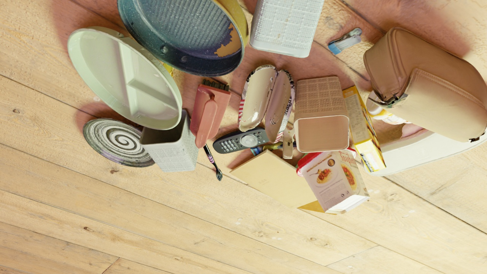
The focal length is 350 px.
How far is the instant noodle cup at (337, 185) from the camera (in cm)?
73.6
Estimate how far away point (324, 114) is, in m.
0.58
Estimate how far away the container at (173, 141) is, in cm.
74.7
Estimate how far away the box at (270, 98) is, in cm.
64.9
